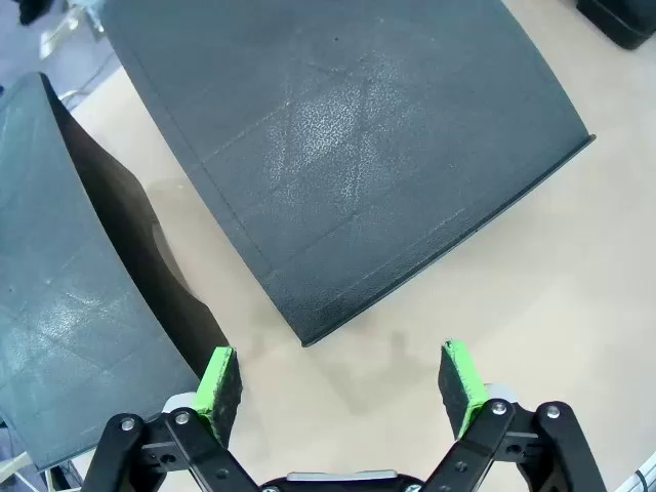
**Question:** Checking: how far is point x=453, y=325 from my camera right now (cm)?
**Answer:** 23.7 cm.

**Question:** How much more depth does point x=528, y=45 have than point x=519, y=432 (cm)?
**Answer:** 9.1 cm.

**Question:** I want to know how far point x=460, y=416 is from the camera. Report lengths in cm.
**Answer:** 10.3 cm.

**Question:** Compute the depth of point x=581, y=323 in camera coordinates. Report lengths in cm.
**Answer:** 22.3 cm.

